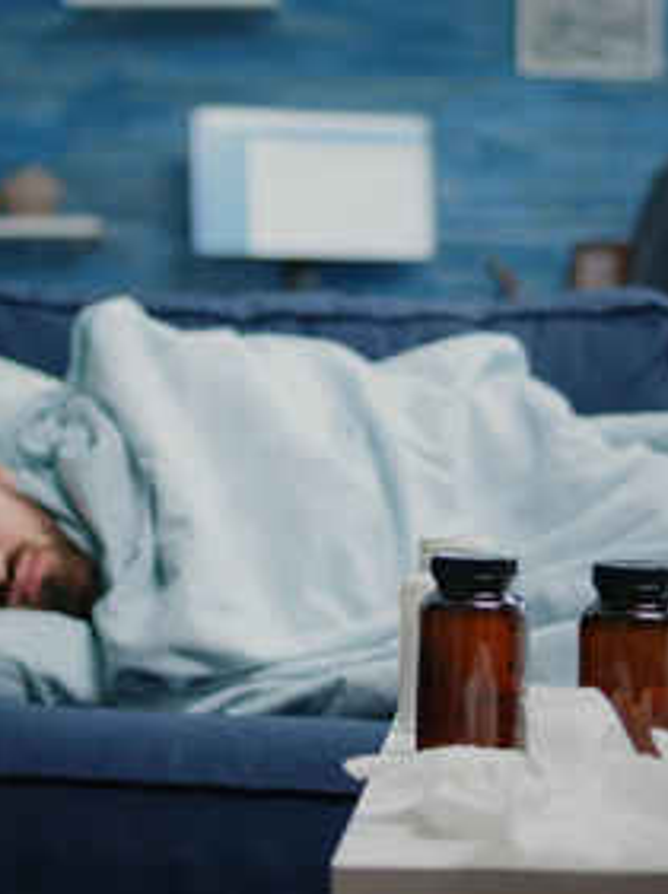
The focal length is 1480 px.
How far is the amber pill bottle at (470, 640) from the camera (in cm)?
72.0
